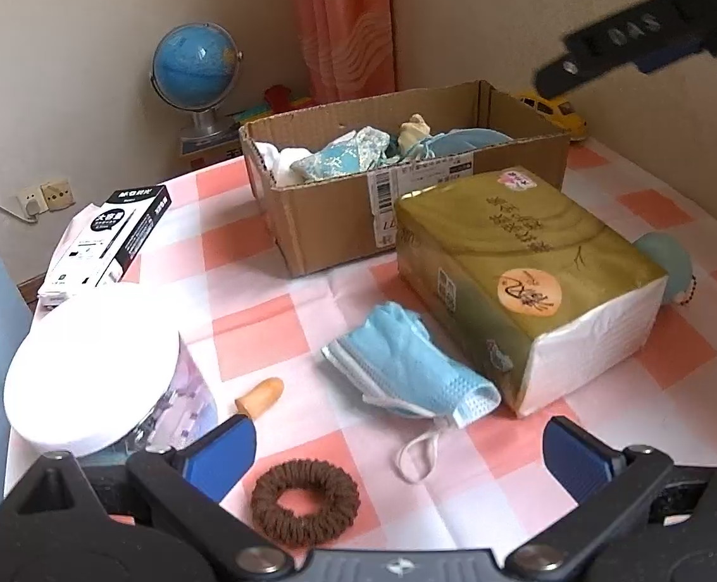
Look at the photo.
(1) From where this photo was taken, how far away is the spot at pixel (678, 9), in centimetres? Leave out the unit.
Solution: 12.6
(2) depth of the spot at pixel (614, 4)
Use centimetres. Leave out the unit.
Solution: 35.1
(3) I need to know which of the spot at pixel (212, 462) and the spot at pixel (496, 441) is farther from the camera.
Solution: spot at pixel (496, 441)
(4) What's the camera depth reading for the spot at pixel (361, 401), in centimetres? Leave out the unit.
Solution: 23.5
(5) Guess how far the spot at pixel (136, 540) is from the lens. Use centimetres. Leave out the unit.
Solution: 5.9
